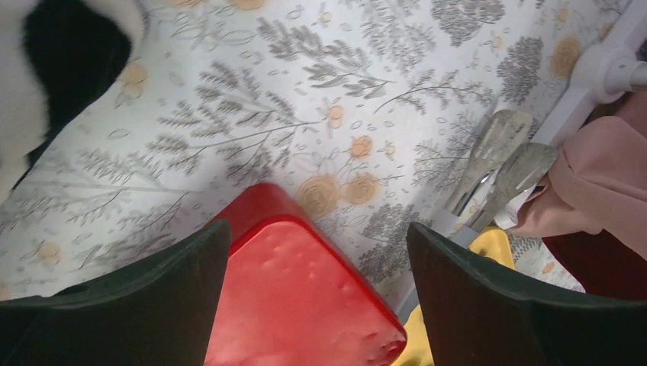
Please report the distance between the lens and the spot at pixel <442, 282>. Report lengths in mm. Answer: Estimated at 107 millimeters.
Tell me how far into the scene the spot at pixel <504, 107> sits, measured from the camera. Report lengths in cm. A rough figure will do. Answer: 32 centimeters or so.
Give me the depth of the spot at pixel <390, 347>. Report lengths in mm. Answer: 273 millimeters from the camera.
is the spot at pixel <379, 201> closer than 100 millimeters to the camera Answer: no
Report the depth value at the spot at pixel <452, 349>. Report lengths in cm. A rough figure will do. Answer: Roughly 10 centimeters from the viewpoint.
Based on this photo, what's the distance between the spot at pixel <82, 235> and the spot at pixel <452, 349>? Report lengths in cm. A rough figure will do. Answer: Roughly 24 centimeters.
